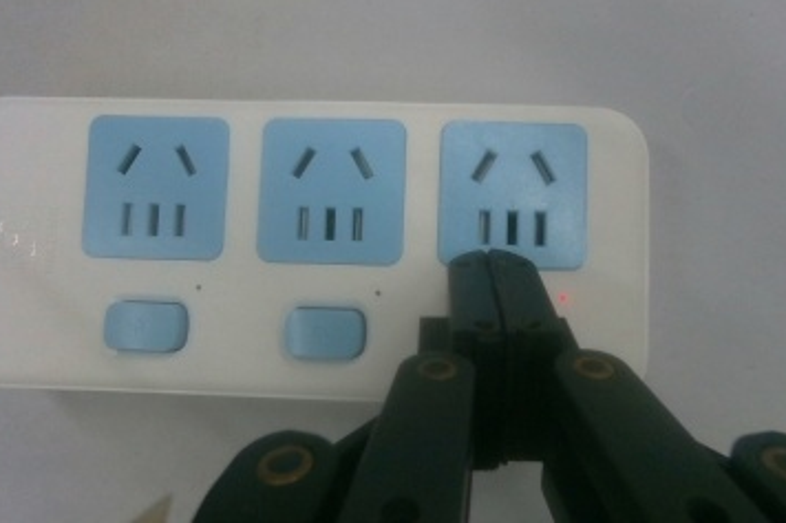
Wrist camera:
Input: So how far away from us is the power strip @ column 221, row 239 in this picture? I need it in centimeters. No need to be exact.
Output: 11 centimeters.
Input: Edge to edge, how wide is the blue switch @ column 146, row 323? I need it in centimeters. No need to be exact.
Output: 1 centimeter.
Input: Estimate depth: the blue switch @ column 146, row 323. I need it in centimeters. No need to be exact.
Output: 11 centimeters.
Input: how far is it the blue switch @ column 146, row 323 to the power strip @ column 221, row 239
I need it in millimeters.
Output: 25 millimeters.
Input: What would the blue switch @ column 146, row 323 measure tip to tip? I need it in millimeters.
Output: 19 millimeters.
